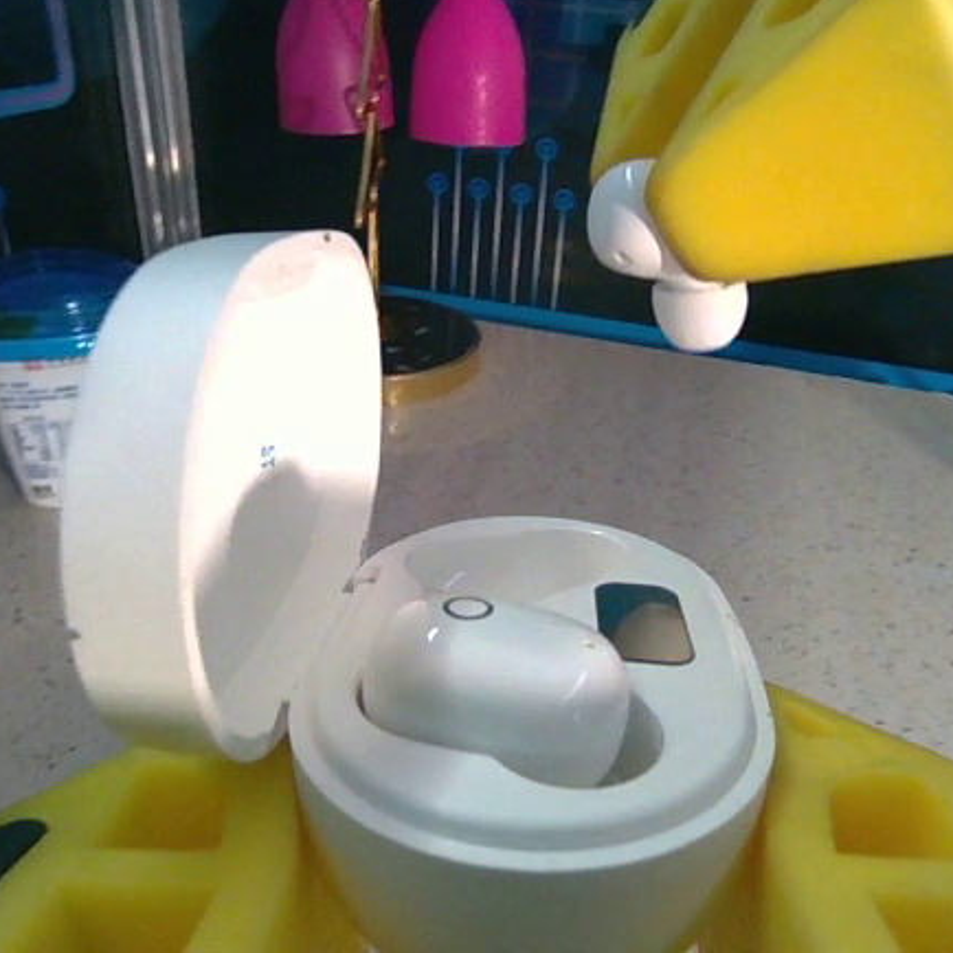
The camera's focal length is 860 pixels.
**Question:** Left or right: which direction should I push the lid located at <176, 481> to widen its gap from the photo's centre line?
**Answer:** left

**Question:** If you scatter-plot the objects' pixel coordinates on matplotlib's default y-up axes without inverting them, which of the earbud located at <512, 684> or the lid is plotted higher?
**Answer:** the earbud

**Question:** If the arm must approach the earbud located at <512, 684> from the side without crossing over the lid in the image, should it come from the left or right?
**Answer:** right

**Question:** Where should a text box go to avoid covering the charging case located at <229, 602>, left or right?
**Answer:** right

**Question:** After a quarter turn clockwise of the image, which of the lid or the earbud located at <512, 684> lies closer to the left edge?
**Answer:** the earbud

